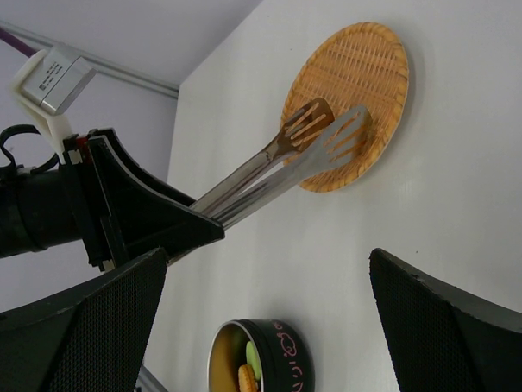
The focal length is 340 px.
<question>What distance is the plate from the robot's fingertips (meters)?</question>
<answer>0.246 metres</answer>
